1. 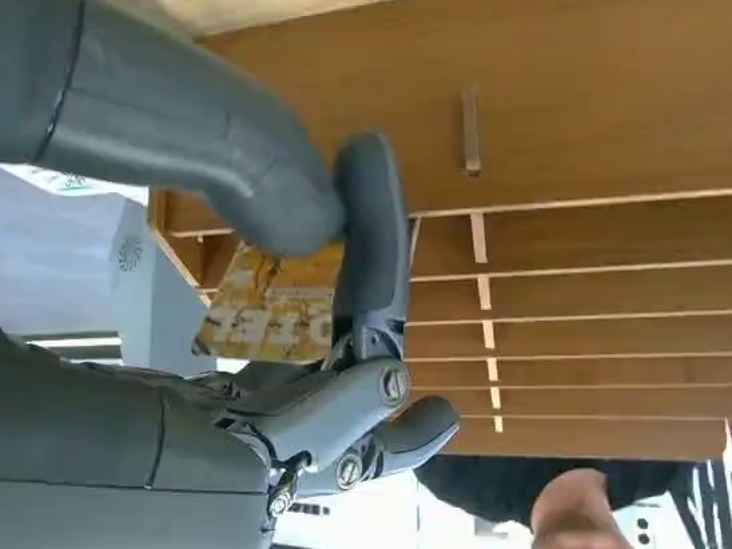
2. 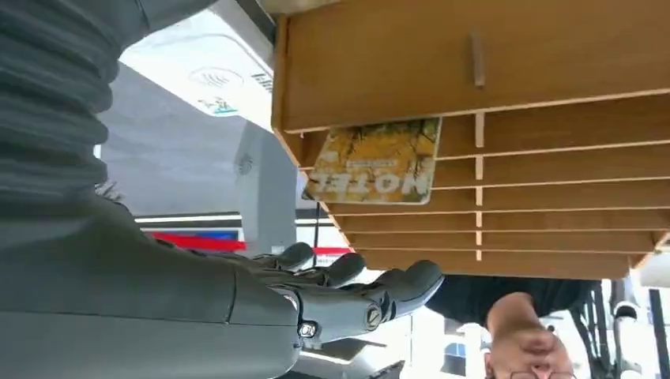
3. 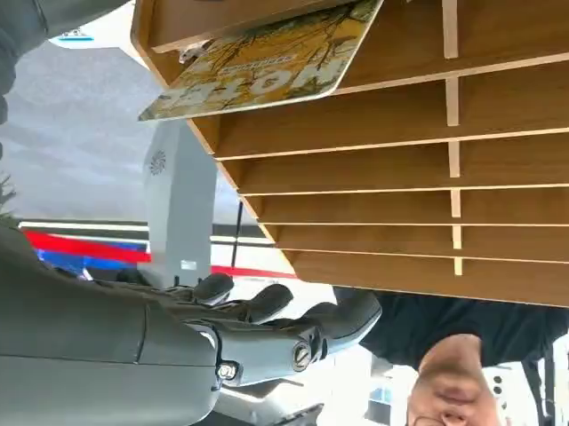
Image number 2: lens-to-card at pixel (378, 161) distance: 5.5in
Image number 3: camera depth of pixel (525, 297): 7.4in
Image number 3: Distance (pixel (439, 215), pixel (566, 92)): 2.6in
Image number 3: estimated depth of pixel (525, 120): 4.8in
